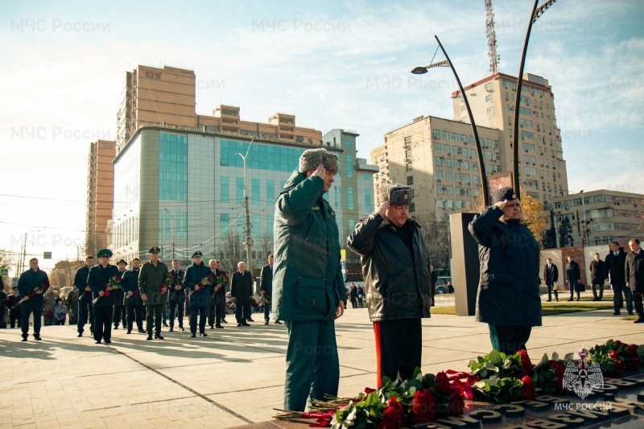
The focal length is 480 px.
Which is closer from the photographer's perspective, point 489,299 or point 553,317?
point 489,299

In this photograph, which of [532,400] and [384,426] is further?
[532,400]

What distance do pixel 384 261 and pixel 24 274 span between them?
11.6 meters

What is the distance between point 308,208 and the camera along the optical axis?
3.67 m

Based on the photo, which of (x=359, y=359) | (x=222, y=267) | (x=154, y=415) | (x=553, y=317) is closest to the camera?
(x=154, y=415)

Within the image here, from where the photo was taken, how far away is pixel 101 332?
36.2 ft

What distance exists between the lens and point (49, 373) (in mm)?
6961

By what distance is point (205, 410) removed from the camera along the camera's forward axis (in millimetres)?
4484

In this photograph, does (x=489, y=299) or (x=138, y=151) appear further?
(x=138, y=151)

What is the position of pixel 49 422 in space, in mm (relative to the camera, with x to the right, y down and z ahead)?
(-2418, 1850, 4277)

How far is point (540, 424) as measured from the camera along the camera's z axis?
3.01 meters

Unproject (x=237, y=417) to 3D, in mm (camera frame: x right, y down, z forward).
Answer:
(-748, 1786, 4242)

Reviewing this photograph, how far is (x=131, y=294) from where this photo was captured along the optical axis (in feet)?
46.8

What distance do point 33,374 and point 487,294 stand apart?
20.7 ft

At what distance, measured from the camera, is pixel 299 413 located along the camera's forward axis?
332 cm

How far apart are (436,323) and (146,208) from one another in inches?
2351

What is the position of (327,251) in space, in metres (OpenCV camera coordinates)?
(0.04, 0.30, 3.93)

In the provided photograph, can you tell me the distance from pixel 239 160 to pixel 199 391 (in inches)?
2727

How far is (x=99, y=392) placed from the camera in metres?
5.46

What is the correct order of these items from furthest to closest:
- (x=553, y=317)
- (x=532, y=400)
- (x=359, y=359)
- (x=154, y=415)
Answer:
(x=553, y=317)
(x=359, y=359)
(x=154, y=415)
(x=532, y=400)

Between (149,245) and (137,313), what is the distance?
178 ft

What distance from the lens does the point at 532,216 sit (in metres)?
52.9

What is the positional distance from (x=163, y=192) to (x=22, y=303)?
2207 inches
